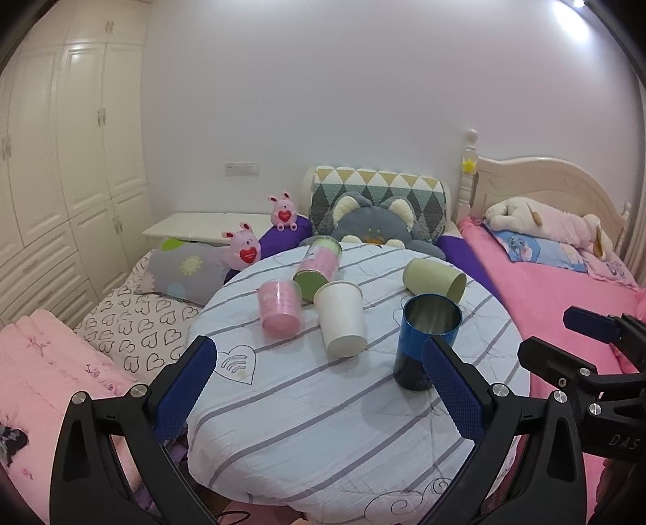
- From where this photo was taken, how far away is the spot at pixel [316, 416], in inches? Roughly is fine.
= 10
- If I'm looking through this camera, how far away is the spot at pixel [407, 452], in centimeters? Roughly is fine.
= 19
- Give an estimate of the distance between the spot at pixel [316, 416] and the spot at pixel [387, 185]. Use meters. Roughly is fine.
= 1.11
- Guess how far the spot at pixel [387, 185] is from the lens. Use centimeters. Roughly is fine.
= 114
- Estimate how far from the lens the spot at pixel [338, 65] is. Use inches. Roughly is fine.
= 39
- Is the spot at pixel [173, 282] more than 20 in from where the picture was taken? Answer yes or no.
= Yes
